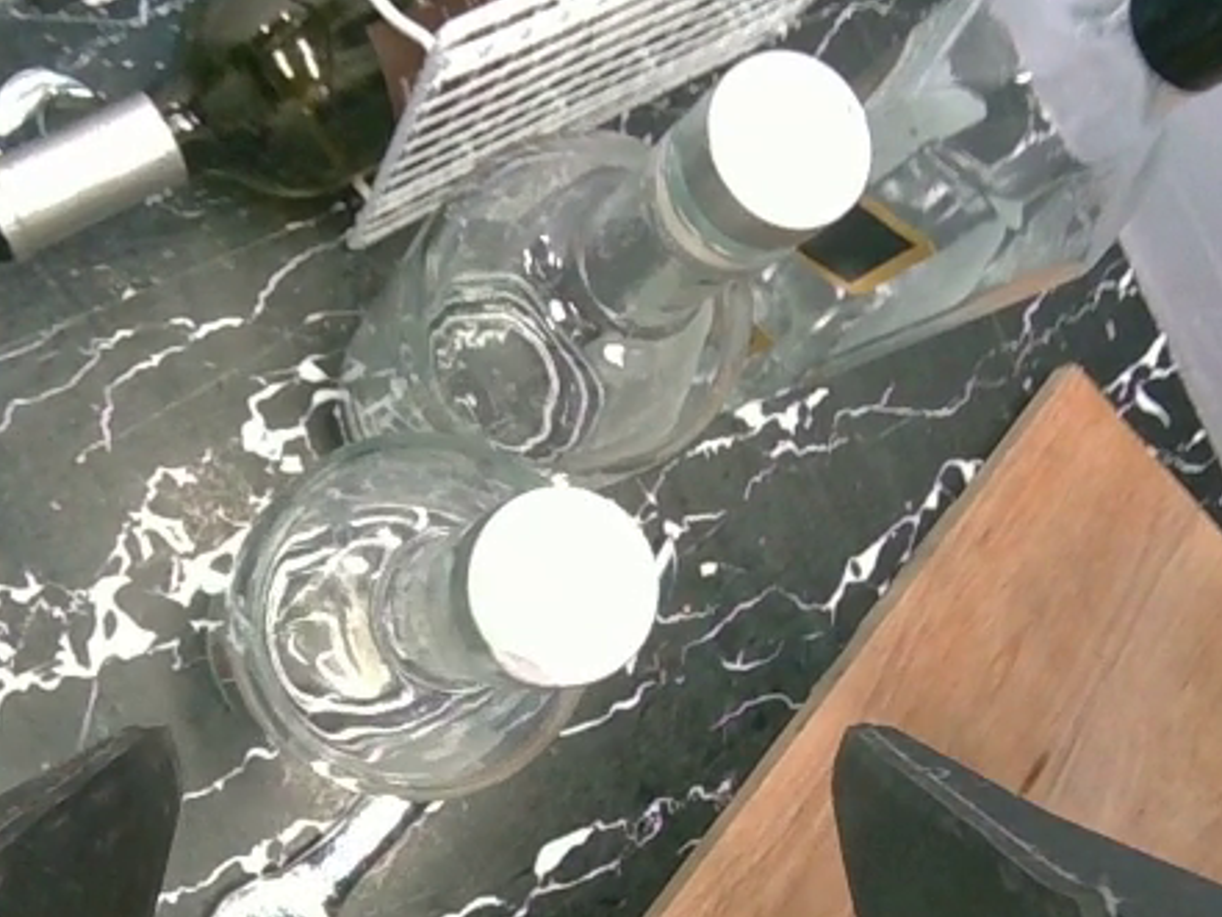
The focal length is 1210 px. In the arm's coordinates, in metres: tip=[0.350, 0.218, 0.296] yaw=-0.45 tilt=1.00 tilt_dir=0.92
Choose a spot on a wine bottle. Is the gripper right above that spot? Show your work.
Wine bottle: pixel (1034, 81)
Where the gripper would land: (332, 731)
Offset right in the picture ≈ 0.147 m
Offset up in the picture ≈ 0.146 m
Picture right, in the arm's axes = (cos(yaw), sin(yaw)) = (cos(-0.45), sin(-0.45)) = (0.900, -0.435)
Picture up, in the arm's axes = (-sin(yaw), cos(yaw)) = (0.435, 0.900)
Move = offset right × picture right + offset up × picture up = 0.147 × (0.900, -0.435) + 0.146 × (0.435, 0.900) = (0.196, 0.067) m
Goal = tip + move = (0.350, 0.218) + (0.196, 0.067) = (0.546, 0.285) m
Distance to move = √(0.196² + 0.067²) = 0.207 m
Lined up (within 0.02 m)? 0.207 ≥ 0.02, so no
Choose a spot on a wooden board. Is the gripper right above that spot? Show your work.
Wooden board: pixel (1076, 649)
Where the gripper would land: (332, 731)
Offset right in the picture ≈ 0.335 m
Offset up in the picture ≈ 0.029 m
Picture right, in the arm's axes = (cos(yaw), sin(yaw)) = (cos(-0.45), sin(-0.45)) = (0.900, -0.435)
Picture up, in the arm's axes = (-sin(yaw), cos(yaw)) = (0.435, 0.900)
Move = offset right × picture right + offset up × picture up = 0.335 × (0.900, -0.435) + 0.029 × (0.435, 0.900) = (0.314, -0.120) m
Goal = tip + move = (0.350, 0.218) + (0.314, -0.120) = (0.664, 0.098) m
Distance to move = √(0.314² + (-0.120)²) = 0.336 m
Lined up (within 0.02 m)? 0.336 ≥ 0.02, so no
